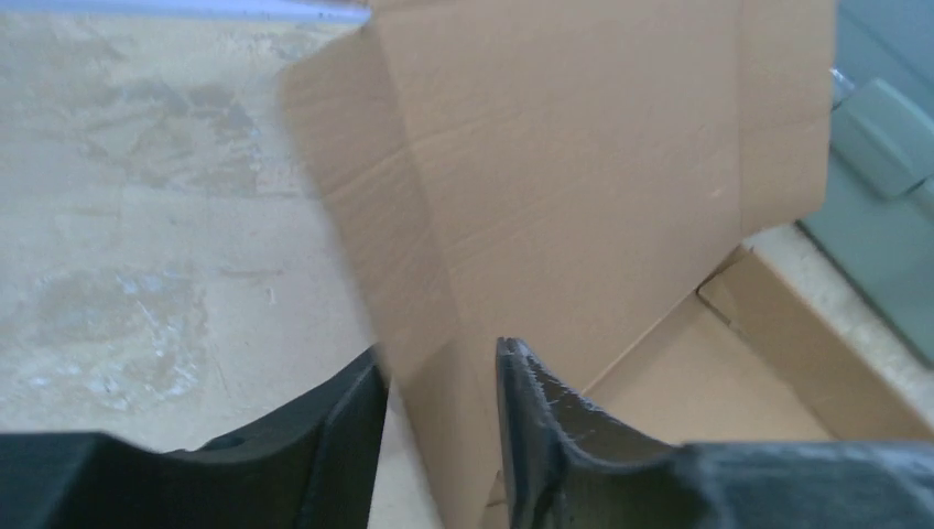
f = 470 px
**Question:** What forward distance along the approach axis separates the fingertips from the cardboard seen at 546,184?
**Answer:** About 2.7 in

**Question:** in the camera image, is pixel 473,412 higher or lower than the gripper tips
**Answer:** Lower

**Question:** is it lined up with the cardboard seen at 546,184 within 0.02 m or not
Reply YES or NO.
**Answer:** NO

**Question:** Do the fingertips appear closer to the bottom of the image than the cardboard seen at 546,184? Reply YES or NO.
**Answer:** YES

